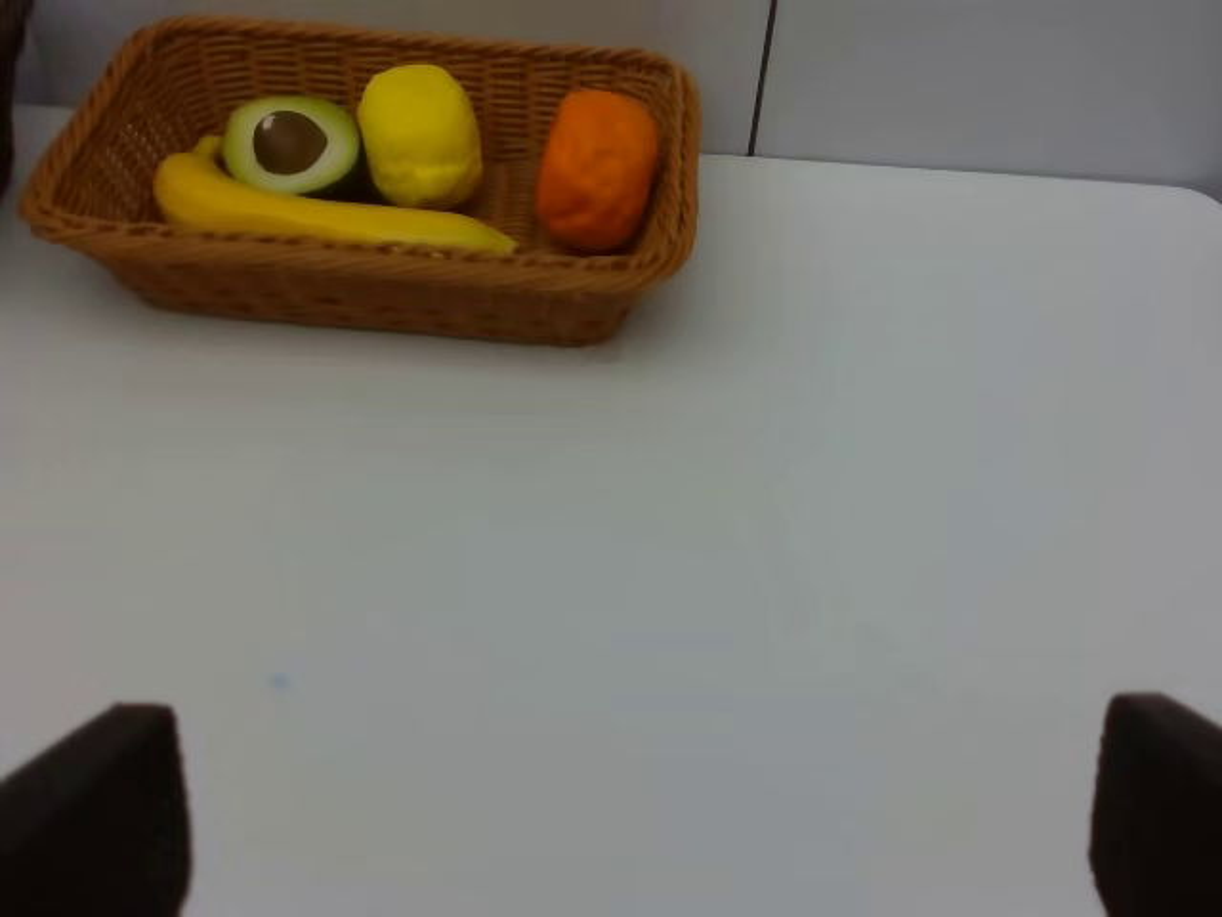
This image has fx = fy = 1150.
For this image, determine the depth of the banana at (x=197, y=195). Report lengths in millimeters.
Roughly 542 millimeters from the viewpoint.
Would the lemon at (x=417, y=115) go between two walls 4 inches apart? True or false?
True
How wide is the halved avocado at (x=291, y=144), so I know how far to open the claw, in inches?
Maybe 2.7 inches.
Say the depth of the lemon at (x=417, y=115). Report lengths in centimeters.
Around 55.1 centimeters.
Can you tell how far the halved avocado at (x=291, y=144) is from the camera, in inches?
I'd estimate 22.0 inches.
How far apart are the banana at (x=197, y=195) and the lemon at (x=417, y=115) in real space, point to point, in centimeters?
~10.9 centimeters
